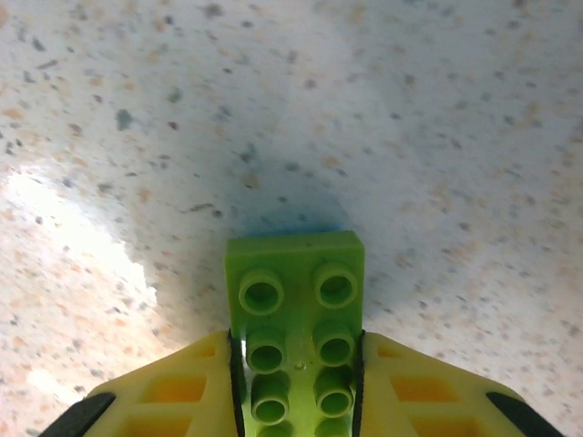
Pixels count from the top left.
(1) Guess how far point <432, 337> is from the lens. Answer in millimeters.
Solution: 113
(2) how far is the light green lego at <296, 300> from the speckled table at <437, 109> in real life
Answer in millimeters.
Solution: 57
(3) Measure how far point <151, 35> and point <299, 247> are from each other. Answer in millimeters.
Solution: 52
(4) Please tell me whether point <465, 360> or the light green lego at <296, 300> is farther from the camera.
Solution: point <465, 360>
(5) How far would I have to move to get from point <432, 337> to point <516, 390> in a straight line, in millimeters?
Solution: 49
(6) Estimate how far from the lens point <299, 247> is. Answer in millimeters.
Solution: 78
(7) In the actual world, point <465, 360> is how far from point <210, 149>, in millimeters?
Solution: 107
